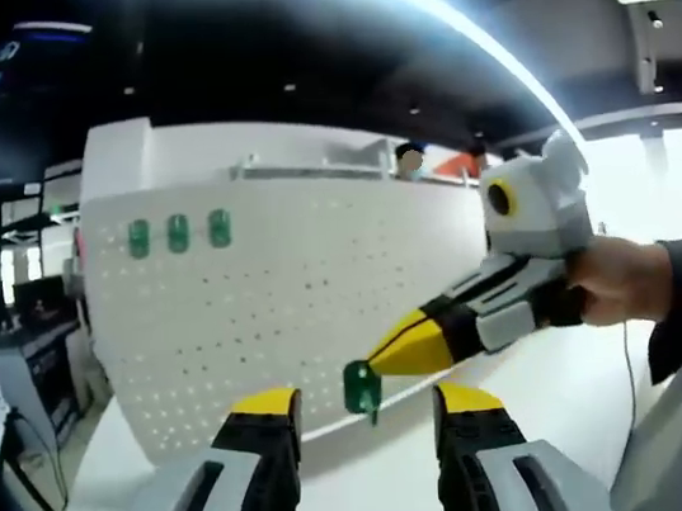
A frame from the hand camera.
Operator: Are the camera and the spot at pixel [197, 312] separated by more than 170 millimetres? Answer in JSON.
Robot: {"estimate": true}
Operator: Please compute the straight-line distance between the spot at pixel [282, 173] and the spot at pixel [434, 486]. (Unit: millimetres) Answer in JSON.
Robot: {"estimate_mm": 2398}
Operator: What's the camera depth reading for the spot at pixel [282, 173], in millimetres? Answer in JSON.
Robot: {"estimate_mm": 2296}
